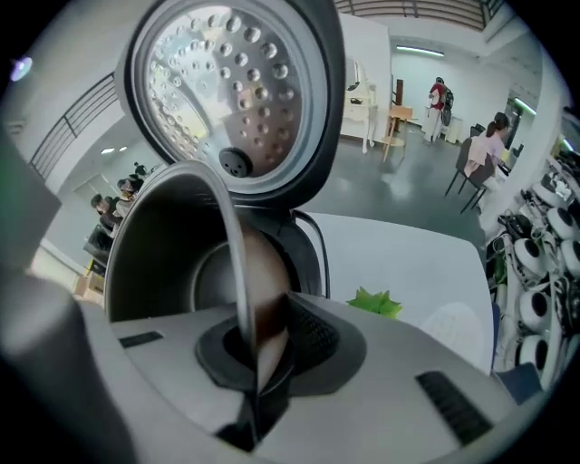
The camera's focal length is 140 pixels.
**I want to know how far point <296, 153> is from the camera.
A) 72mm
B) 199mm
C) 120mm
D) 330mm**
C)

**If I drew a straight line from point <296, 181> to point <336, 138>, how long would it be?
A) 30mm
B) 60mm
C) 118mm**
B)

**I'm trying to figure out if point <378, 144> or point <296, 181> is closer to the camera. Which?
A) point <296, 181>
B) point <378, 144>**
A)

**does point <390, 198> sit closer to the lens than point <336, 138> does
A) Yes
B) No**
B)

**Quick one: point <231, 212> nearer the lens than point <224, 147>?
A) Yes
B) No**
A)

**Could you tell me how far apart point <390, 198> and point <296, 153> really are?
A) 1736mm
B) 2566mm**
A)

